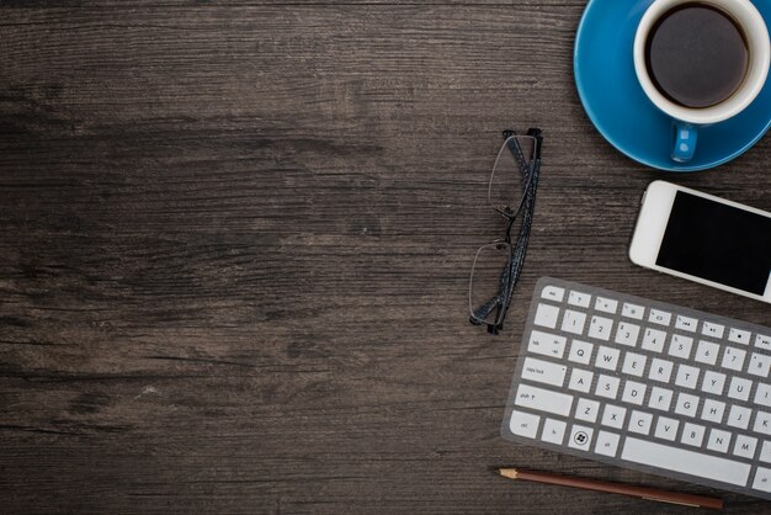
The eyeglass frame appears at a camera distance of 0.818 m.
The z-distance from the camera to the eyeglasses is 0.817 m.
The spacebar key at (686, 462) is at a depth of 0.836 m.
